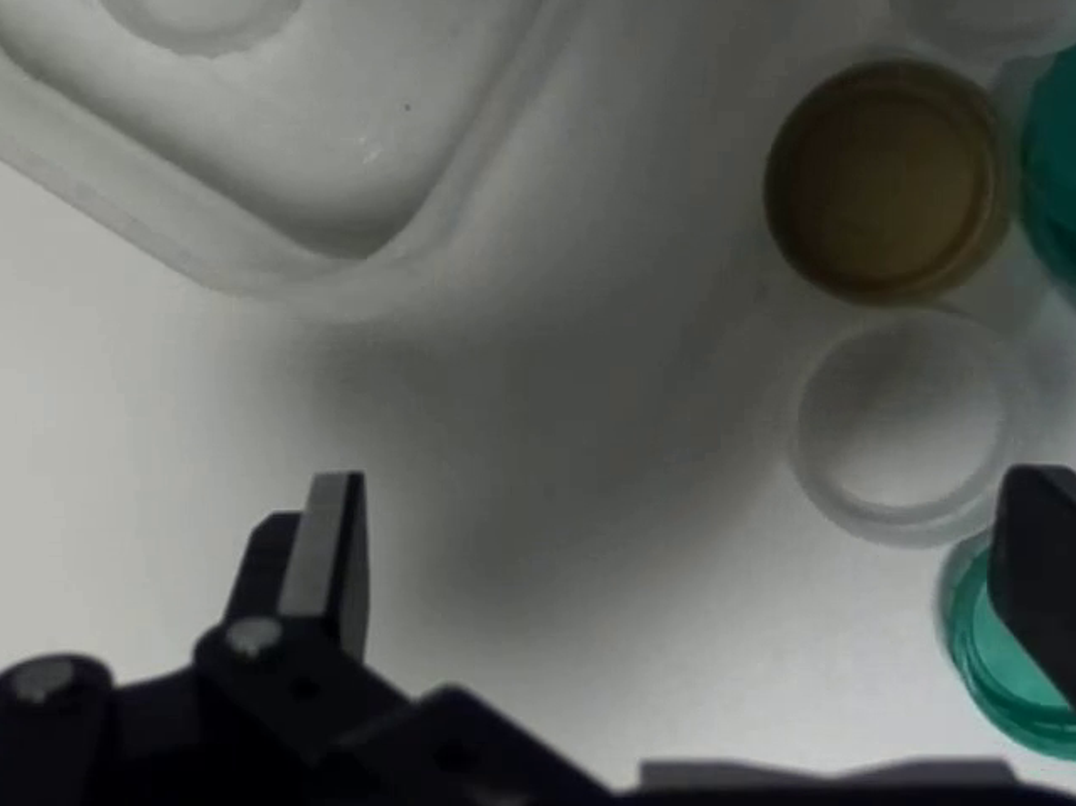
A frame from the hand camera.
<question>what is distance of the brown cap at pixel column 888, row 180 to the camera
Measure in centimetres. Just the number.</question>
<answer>19.3</answer>
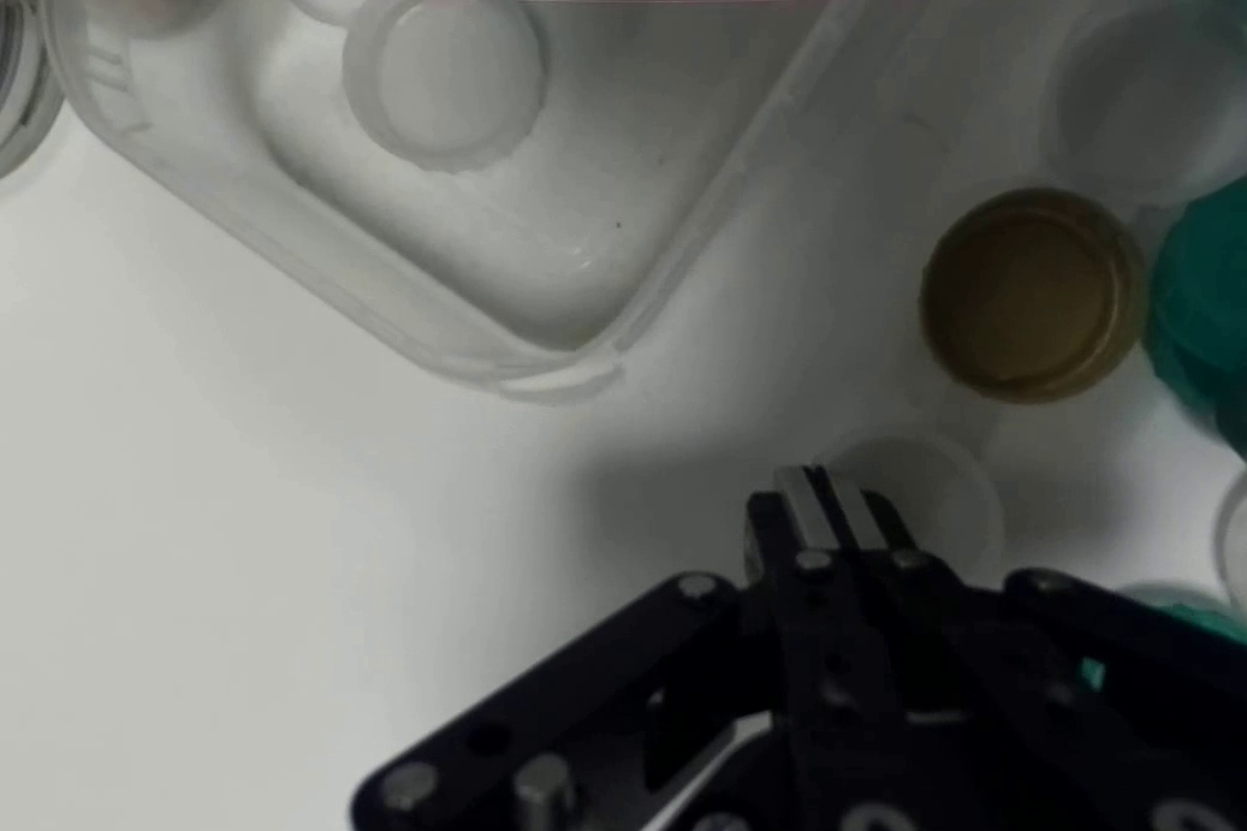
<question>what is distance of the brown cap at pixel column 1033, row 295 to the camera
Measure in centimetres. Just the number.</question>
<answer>15.9</answer>
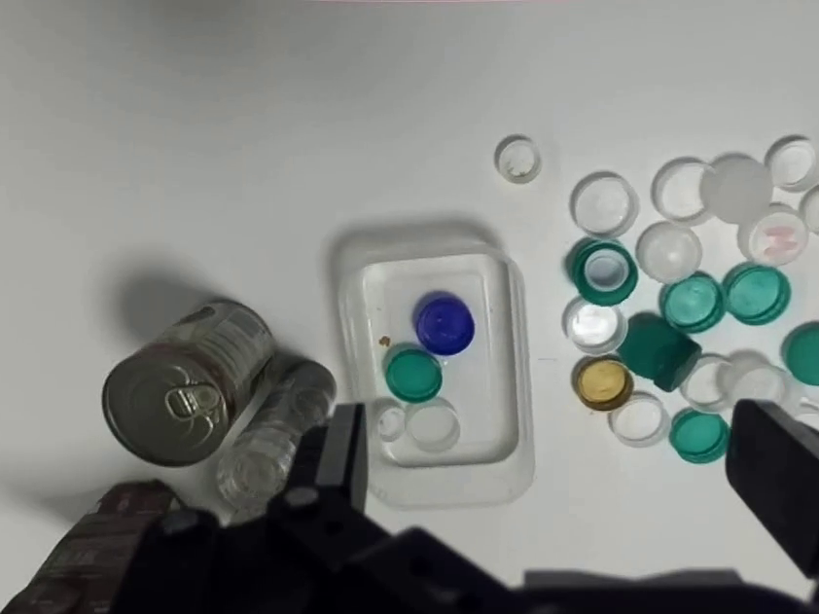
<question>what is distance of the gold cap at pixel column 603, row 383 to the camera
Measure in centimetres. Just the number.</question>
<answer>47.3</answer>
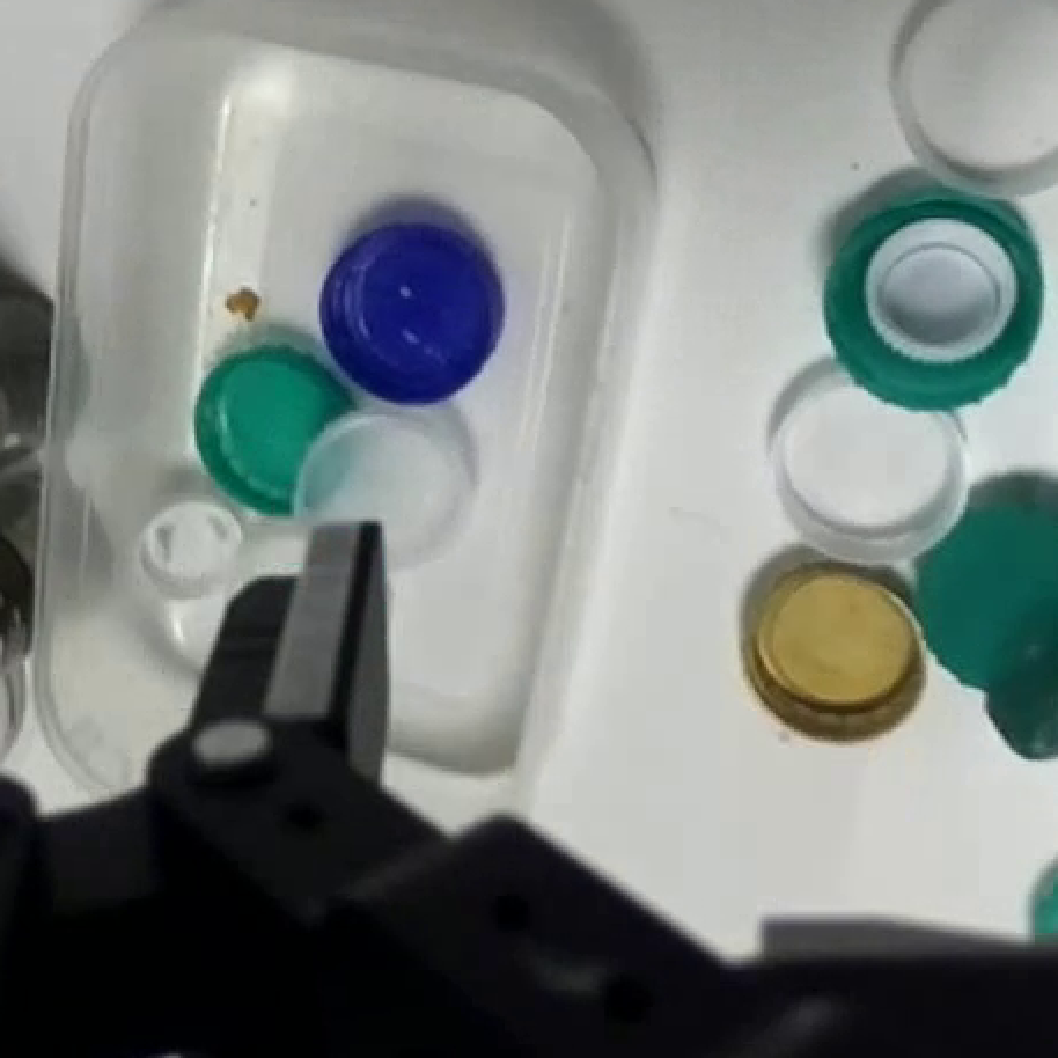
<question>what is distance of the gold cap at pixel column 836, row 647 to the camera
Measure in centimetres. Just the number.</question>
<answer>34.3</answer>
